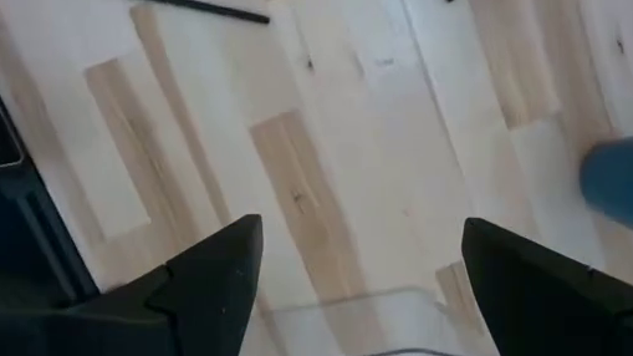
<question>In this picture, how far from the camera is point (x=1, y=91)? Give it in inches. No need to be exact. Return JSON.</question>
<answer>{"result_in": 10}</answer>
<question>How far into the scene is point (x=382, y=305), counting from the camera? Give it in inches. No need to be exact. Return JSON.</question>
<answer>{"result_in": 12}</answer>
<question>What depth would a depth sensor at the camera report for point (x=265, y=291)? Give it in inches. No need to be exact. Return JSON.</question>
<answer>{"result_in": 12}</answer>
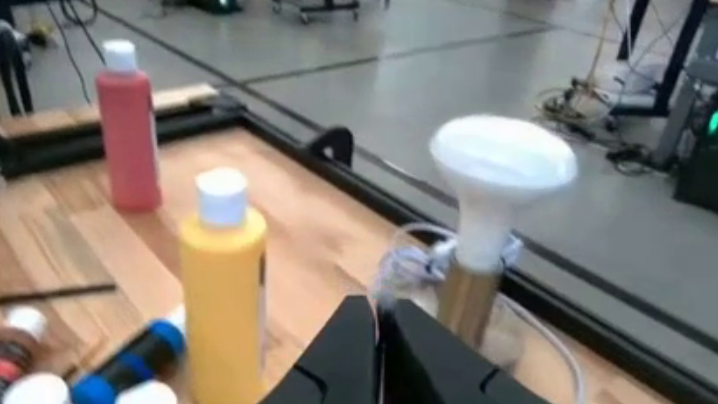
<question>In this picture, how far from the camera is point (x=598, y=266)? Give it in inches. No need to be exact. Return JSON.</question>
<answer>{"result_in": 82}</answer>
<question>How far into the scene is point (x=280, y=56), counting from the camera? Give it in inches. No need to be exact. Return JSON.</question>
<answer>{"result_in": 154}</answer>
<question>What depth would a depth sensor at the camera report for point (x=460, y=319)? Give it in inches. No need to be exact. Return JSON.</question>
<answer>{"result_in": 17}</answer>
